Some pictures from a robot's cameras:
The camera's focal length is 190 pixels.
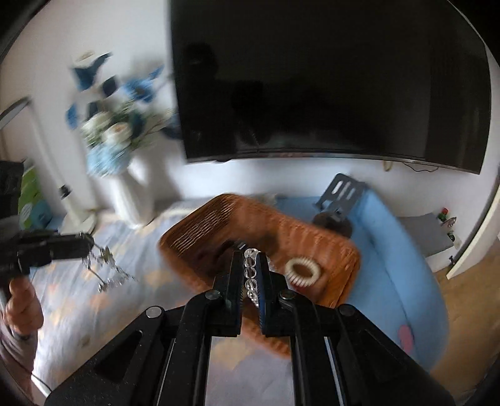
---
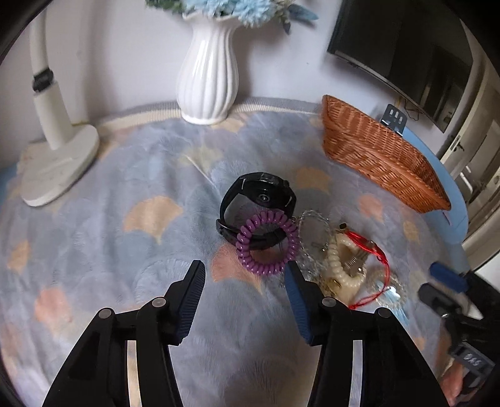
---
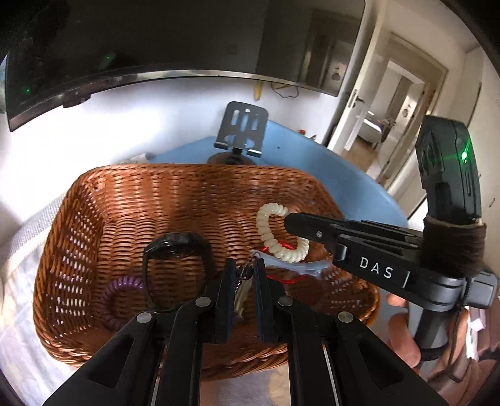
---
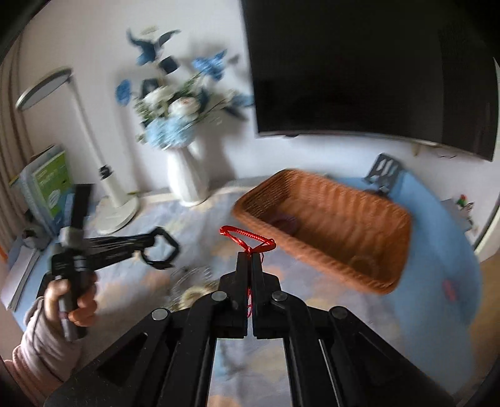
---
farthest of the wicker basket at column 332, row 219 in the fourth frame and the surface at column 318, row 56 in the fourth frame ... the wicker basket at column 332, row 219 in the fourth frame
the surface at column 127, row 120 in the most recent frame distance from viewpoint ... 16.3 in
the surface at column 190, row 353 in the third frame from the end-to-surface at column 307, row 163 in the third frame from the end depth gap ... 5.7 in
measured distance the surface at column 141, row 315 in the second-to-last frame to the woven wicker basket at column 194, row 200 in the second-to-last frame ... 6.3 in
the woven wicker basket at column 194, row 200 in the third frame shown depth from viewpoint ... 8.4 in
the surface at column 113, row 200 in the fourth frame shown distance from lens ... 18.3 in
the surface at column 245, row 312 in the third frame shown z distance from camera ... 5.8 in
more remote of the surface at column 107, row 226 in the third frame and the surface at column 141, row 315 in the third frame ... the surface at column 107, row 226 in the third frame
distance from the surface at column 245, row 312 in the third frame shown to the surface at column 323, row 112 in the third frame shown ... 48.8 in
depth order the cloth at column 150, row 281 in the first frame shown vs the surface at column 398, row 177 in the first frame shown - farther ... the surface at column 398, row 177 in the first frame shown
